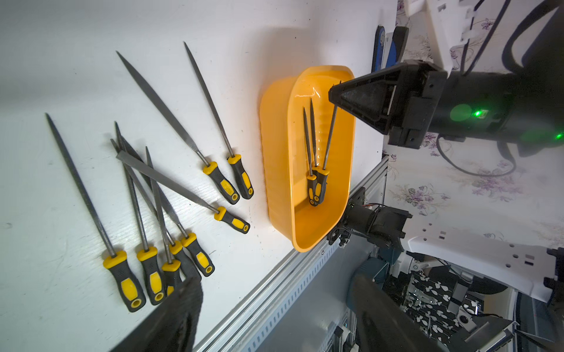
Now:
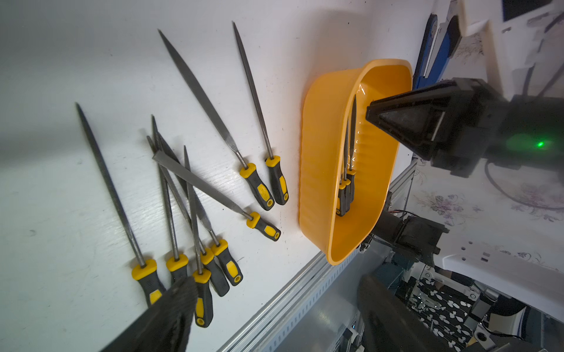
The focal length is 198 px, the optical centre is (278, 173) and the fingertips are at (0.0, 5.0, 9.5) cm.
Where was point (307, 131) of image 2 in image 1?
[265, 131]
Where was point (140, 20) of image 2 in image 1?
[100, 45]
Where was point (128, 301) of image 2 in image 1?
[102, 291]
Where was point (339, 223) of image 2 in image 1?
[309, 214]
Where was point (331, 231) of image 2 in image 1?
[292, 218]
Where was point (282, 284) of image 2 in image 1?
[259, 278]
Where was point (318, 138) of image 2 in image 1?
[272, 136]
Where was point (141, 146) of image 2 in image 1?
[106, 148]
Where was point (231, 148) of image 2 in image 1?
[191, 148]
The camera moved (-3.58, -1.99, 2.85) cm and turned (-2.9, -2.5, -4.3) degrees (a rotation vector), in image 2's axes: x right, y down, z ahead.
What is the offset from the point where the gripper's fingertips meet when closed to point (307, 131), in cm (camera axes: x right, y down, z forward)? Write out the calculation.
Match in image 1: (265, 131)
Lens distortion: small
Corrected for the turn = (265, 131) rotated by (2.9, 2.5, 4.3) degrees = (277, 120)
Parallax in x = 277 - 307 = -30 px
Pixels from centre = 277 - 278 = -1 px
Depth = (focal length * move right - pixels from centre * move ahead) / parallax = (198 * (-3.58) - (-1) * 2.85) / (-30) = (-708.84 - (-2.85)) / (-30) = -705.99 / (-30) = 23.5 cm
Right of the camera ≈ 3.5 cm
Down from the camera ≈ -4.7 cm
From the fingertips = (right, down, depth) - fingertips = (3.5, -4.7, 23.5) - (0.0, 5.0, 9.5) = (3.5, -9.7, 14.0) cm
Would the fingertips close on that exact spot? no
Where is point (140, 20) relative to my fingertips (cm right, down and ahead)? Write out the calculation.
Match in image 1: (100, 45)
Lens distortion: small
Corrected for the turn = (100, 45) rotated by (2.9, 2.5, 4.3) degrees = (119, 23)
Parallax in x = 119 - 140 = -21 px
Pixels from centre = 119 - 278 = -159 px
Depth = (focal length * move right - pixels from centre * move ahead) / parallax = (198 * (-3.58) - (-159) * 2.85) / (-21) = (-708.84 - (-453.15)) / (-21) = -255.69 / (-21) = 12.2 cm
Right of the camera ≈ -8.5 cm
Down from the camera ≈ -8.9 cm
From the fingertips = (right, down, depth) - fingertips = (-8.5, -8.9, 12.2) - (0.0, 5.0, 9.5) = (-8.5, -13.9, 2.7) cm
Would the fingertips close on that exact spot? no
